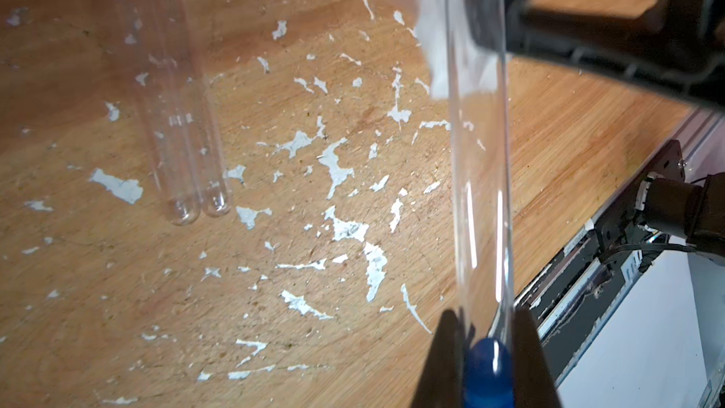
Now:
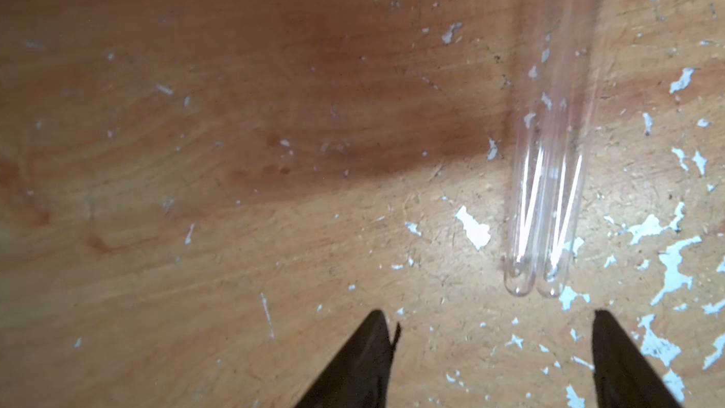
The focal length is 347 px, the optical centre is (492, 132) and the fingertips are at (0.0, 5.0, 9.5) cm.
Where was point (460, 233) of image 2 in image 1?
[103, 194]
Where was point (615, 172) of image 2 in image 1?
[251, 105]
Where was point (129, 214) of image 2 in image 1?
out of view
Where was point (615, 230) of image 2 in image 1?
[271, 150]
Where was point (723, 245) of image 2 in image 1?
[365, 139]
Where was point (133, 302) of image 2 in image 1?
out of view
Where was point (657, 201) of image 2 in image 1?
[298, 119]
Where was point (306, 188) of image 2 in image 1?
out of view
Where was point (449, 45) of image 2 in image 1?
[20, 27]
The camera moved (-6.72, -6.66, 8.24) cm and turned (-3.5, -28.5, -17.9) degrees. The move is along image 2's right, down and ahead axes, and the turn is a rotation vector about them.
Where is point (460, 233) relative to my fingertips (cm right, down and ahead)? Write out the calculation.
In image 1: (103, 194)
Lens distortion: small
Without the rotation = (103, 194) rotated by (3.5, 28.5, 17.9) degrees = (368, 93)
Parallax in y = 93 - 233 = -140 px
Pixels from centre = 93 - 132 = -39 px
Depth = (focal length × move down - pixels from centre × move ahead) / parallax = (347 × (-6.66) - (-39) × 8.24) / (-140) = (-2311.02 - (-321.36)) / (-140) = -1989.66 / (-140) = 14.2 cm
Right of the camera ≈ -1.3 cm
Down from the camera ≈ 3.9 cm
From the fingertips = (right, down, depth) - fingertips = (-1.3, 3.9, 14.2) - (0.0, 5.0, 9.5) = (-1.3, -1.1, 4.7) cm
Between the fingers? no
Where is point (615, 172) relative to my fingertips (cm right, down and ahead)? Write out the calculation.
In image 1: (251, 105)
Lens distortion: small
Without the rotation = (251, 105) rotated by (3.5, 28.5, 17.9) degrees = (469, 53)
Parallax in x = 469 - 615 = -146 px
Pixels from centre = 469 - 492 = -23 px
Depth = (focal length × move right - pixels from centre × move ahead) / parallax = (347 × (-6.72) - (-23) × 8.24) / (-146) = (-2331.84 - (-189.52)) / (-146) = -2142.32 / (-146) = 14.7 cm
Right of the camera = (x - centre x) × depth / focal length = (615 - 492) × 14.7 / 347 = 5.2 cm
Down from the camera = (y - centre y) × depth / focal length = (172 - 132) × 14.7 / 347 = 1.7 cm
From the fingertips = (right, down, depth) - fingertips = (5.2, 1.7, 14.7) - (0.0, 5.0, 9.5) = (5.2, -3.3, 5.2) cm
Between the fingers? no
